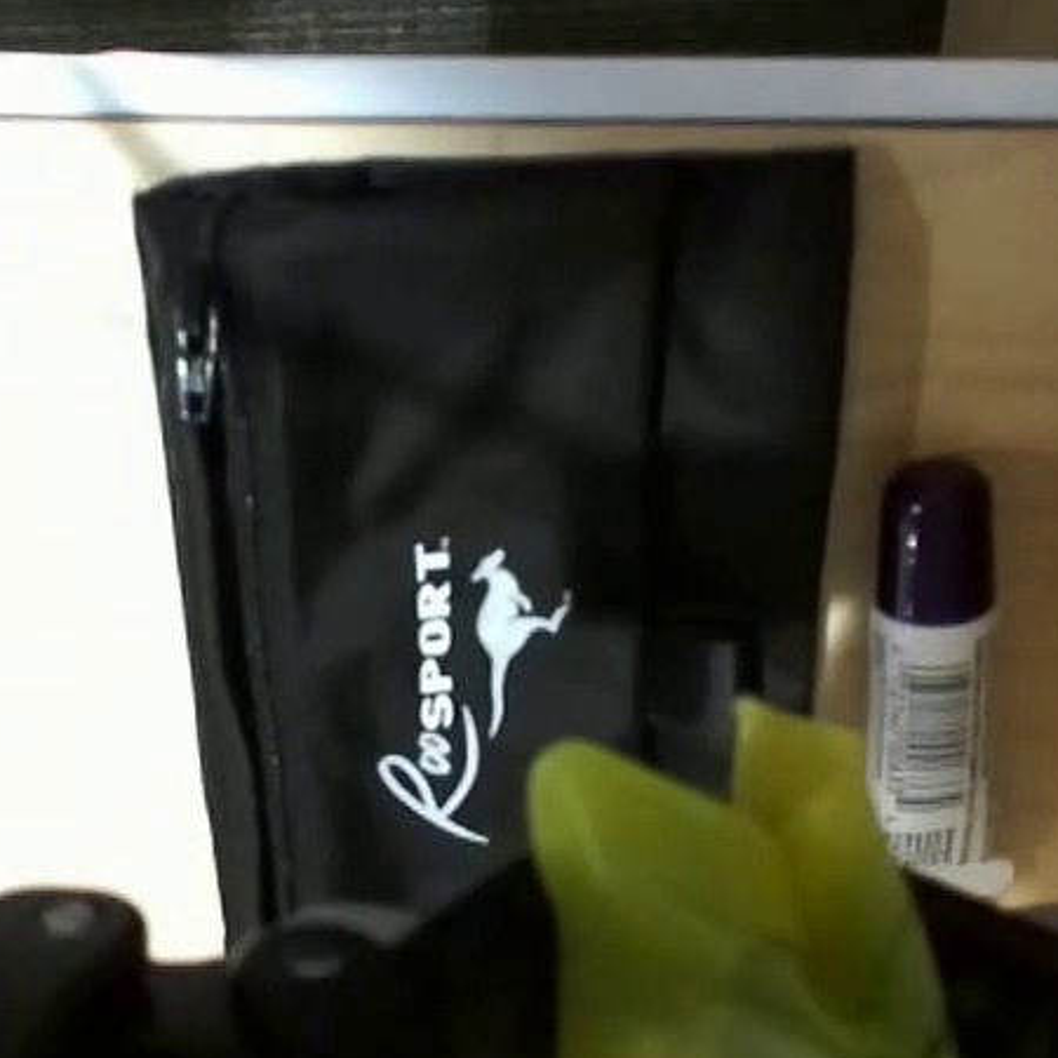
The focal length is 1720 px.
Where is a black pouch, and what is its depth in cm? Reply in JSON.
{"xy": [490, 351], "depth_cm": 26.2}
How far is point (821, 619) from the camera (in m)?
0.277
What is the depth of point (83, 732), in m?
0.315
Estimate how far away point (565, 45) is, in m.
0.944
